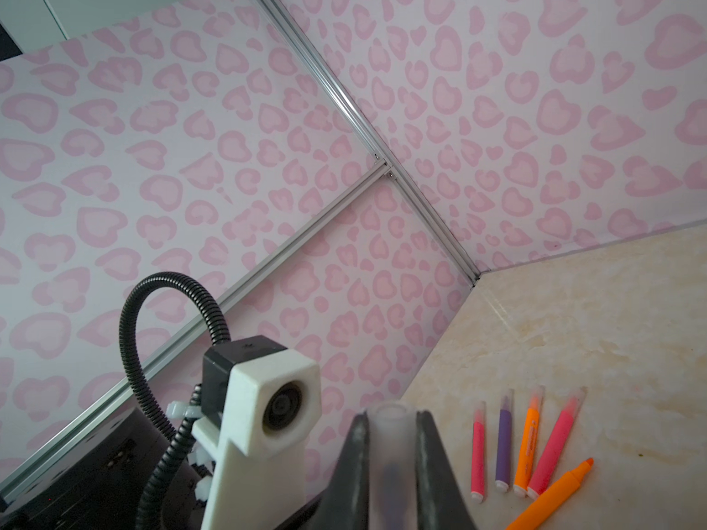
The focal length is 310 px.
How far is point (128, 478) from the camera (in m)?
0.15
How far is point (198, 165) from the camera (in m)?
0.65
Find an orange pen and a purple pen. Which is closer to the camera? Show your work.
Orange pen: pixel (530, 430), depth ≈ 38.5 cm
Purple pen: pixel (505, 417), depth ≈ 42.6 cm
Comparison: 38.5 < 42.6
Closer: orange pen
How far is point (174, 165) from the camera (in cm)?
63.3
